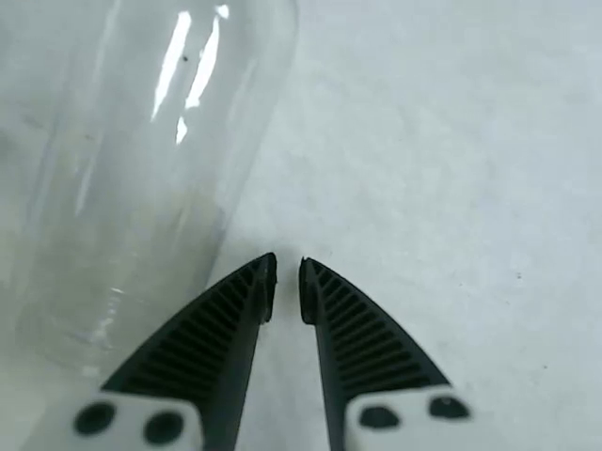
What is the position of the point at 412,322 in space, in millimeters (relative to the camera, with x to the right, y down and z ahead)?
(39, 37, 163)

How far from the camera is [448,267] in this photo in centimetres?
16.2

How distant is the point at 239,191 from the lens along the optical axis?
14.9cm

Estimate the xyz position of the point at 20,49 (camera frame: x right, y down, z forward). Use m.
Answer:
(-0.086, -0.053, 0.126)

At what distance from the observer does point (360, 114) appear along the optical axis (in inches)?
5.88

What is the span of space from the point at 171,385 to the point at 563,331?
157 millimetres

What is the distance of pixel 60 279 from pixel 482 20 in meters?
0.17

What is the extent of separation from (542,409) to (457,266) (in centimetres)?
7.4

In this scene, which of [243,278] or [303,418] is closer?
[243,278]

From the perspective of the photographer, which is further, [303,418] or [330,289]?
[303,418]

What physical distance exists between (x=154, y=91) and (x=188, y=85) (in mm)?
10

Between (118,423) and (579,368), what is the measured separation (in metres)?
0.18

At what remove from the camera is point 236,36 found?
131mm

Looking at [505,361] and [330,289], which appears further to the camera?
[505,361]

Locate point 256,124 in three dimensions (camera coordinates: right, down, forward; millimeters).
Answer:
(-18, -35, 144)

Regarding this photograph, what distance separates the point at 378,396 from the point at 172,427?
0.123 ft

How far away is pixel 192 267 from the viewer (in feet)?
0.48

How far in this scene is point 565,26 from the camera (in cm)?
15.0

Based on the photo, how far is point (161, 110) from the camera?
0.13m

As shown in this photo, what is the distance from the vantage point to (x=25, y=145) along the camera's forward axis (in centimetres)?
13.1

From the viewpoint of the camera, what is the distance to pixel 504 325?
16.9cm
